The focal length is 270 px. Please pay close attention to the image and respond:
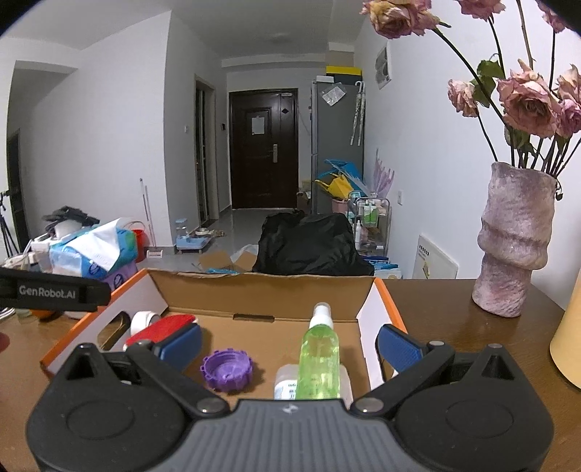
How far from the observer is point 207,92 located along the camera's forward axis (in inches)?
130.06

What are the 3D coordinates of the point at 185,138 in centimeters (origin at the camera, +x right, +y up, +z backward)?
(-123.9, 143.8, -275.6)

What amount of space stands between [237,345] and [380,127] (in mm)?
2204

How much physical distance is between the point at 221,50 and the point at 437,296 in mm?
4471

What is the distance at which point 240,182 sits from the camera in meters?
4.52

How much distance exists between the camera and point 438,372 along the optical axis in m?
0.07

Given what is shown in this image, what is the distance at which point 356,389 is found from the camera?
0.825 ft

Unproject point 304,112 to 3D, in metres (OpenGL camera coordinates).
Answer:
(0.205, 2.482, -4.014)

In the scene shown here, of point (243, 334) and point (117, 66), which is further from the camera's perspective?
point (117, 66)

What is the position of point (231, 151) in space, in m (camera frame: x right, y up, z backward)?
(-1.038, 1.901, -4.313)

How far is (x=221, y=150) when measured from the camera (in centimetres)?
403.1

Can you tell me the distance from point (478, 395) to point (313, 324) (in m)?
0.19

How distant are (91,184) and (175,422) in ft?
10.95

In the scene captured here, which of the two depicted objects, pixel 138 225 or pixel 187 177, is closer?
pixel 138 225

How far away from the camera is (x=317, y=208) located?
2.96 m

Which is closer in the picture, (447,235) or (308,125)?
(447,235)

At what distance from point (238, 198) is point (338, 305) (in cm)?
454.7

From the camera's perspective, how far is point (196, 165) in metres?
3.25

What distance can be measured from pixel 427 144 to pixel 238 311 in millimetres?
1293

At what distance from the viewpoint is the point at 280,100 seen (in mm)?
3950

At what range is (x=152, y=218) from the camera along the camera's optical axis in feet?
8.27

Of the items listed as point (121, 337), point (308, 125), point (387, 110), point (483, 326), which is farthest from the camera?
point (308, 125)

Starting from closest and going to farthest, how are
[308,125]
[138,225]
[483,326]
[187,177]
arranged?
1. [483,326]
2. [138,225]
3. [187,177]
4. [308,125]
